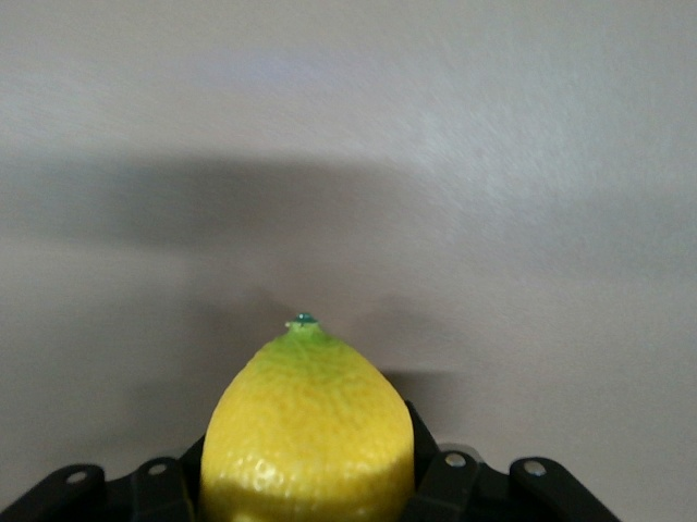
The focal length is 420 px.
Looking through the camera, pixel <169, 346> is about 6.5 inches away.
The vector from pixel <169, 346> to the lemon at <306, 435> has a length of 3.6 inches.
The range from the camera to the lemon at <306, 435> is 3.9 inches.
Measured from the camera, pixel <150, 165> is 5.9 inches away.
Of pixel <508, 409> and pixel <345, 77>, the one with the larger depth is pixel <508, 409>.
